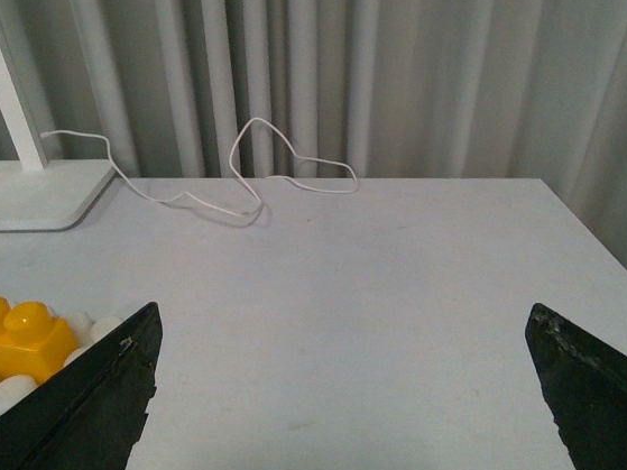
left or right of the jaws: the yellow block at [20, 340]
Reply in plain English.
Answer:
With the gripper as reference, the yellow block at [20, 340] sits to the left.
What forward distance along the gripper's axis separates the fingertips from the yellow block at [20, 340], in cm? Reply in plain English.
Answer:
The forward offset of the yellow block at [20, 340] from the gripper's fingertips along the gripper's axis is 12.5 centimetres.
